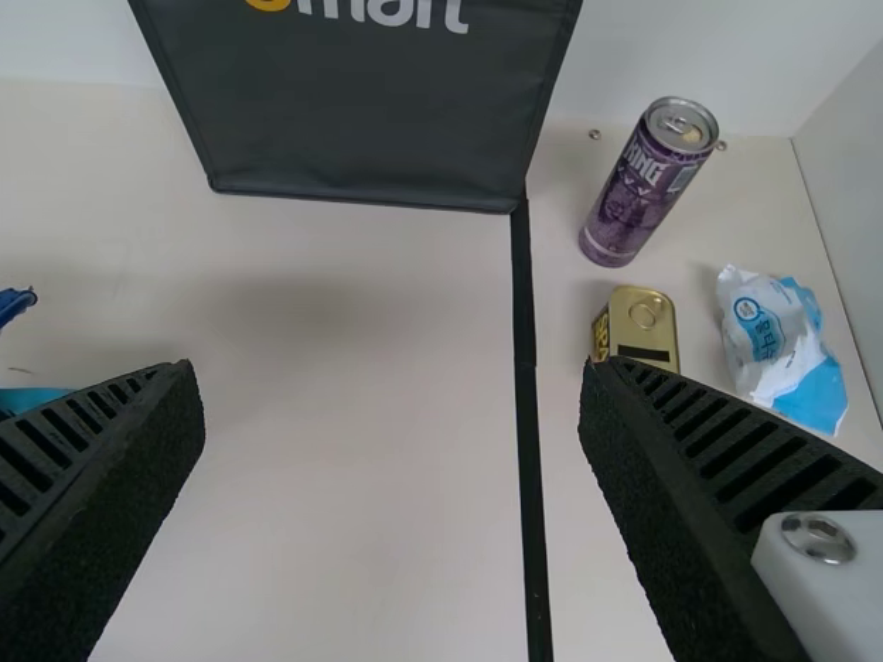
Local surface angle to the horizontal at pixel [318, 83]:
90 deg
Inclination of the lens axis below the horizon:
63 deg
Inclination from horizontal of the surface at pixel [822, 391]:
46 deg
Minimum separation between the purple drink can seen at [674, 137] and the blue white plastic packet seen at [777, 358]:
2.8 inches
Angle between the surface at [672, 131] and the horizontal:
3 deg
